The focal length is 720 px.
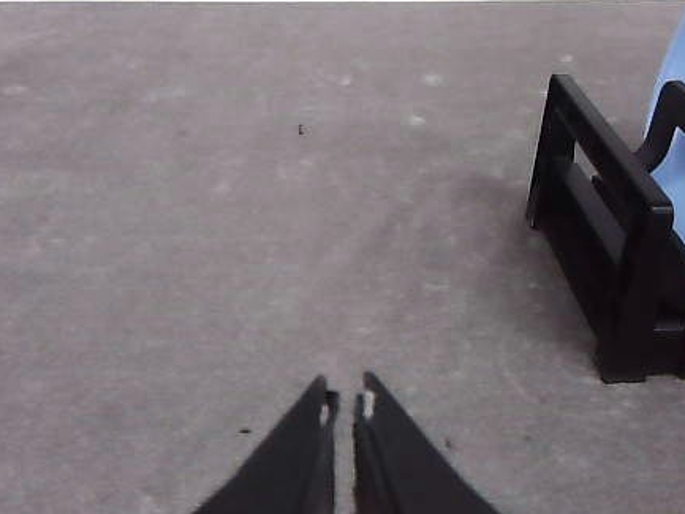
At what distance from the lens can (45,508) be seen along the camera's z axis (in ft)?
0.776

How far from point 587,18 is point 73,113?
44.6 centimetres

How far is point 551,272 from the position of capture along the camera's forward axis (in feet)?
1.109

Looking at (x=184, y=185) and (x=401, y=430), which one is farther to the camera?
(x=184, y=185)

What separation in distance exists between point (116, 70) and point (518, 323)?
38.3 cm

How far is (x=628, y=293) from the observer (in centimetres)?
26.0

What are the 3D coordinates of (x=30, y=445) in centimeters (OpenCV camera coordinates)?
(-10.9, 6.6, 25.7)

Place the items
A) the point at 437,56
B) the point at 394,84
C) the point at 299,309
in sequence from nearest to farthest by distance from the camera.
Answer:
the point at 299,309 < the point at 394,84 < the point at 437,56

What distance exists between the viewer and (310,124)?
0.467 m

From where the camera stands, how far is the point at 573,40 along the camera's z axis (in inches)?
23.39

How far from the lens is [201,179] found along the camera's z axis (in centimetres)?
40.9

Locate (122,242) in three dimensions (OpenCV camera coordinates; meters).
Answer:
(-0.109, -0.007, 0.358)

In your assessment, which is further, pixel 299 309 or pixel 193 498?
pixel 299 309

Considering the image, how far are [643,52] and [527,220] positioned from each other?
0.281m

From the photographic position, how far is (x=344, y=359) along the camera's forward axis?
0.952 ft

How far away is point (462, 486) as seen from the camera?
0.089 meters

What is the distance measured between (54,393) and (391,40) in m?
0.425

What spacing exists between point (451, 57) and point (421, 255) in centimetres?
27.3

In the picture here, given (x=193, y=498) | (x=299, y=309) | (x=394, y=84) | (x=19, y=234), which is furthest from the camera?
(x=394, y=84)

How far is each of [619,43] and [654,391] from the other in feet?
1.308

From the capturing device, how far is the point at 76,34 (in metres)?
0.614

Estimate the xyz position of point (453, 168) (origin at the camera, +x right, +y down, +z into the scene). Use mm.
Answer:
(65, -52, 420)

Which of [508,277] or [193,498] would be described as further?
[508,277]
